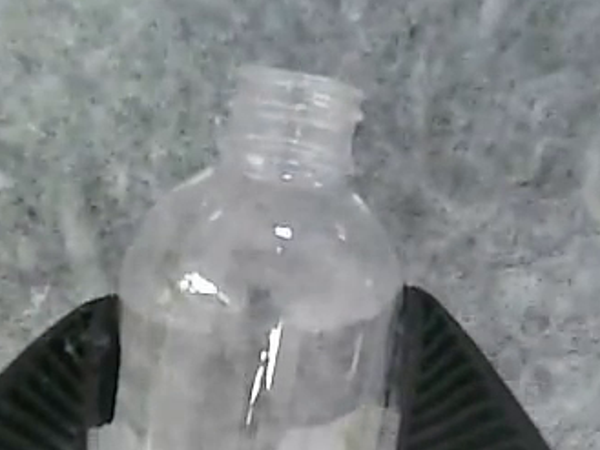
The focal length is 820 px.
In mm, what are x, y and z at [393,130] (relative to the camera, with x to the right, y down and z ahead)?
(16, -16, 139)

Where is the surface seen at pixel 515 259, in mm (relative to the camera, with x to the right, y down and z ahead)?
(39, 6, 150)

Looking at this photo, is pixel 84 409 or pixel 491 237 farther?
pixel 491 237

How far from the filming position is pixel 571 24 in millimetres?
137

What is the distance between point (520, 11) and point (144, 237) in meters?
0.07

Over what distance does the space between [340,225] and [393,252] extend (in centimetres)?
1.5

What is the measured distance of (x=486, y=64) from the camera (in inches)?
5.42

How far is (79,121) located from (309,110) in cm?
3.7

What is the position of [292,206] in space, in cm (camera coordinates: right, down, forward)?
(-0.1, -0.3, 12.8)

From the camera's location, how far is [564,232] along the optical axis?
14.9cm

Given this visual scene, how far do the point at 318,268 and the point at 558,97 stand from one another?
0.171ft

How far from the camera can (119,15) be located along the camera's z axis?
127 millimetres

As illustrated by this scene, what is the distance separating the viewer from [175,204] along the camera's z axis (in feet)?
0.43

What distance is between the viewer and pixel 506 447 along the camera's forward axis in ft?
0.32

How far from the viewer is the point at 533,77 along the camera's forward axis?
13.9 centimetres

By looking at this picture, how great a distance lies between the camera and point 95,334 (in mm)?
117

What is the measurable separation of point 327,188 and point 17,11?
0.181ft

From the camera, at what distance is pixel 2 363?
0.14 metres
